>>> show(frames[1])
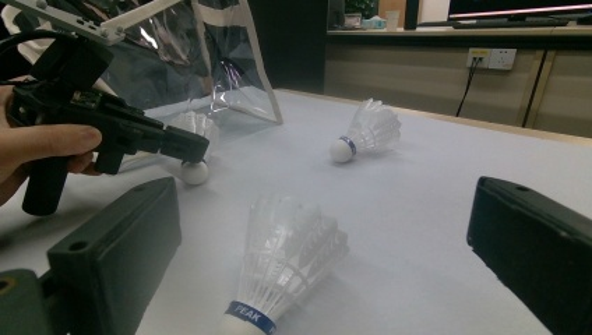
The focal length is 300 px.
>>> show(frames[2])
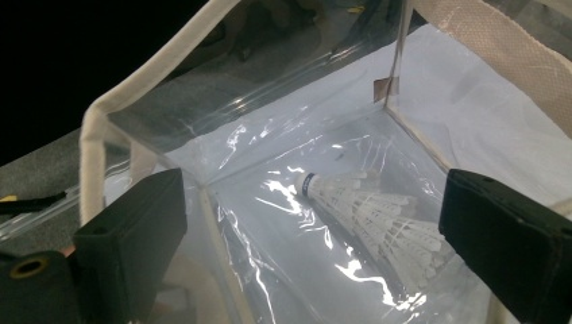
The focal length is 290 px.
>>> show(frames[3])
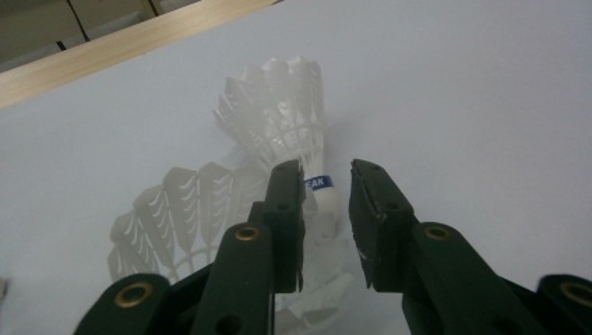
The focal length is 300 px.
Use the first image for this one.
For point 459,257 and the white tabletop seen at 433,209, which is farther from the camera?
white tabletop seen at 433,209
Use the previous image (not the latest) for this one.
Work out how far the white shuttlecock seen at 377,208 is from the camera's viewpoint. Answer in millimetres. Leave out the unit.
289
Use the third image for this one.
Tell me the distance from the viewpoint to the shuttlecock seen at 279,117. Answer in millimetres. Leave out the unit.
145
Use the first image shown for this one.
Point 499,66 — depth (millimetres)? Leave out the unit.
1275
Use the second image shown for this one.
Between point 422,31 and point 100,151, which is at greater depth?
point 422,31
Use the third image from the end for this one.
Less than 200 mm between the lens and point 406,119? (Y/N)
N
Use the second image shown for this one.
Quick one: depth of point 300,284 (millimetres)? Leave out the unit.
259
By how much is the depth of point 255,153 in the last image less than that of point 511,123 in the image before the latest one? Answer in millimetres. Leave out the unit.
168
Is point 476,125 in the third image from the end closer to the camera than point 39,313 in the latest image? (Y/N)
N
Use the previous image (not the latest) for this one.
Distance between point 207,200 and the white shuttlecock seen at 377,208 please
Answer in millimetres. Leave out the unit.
176
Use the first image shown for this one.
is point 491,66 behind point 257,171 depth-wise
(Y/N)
Y
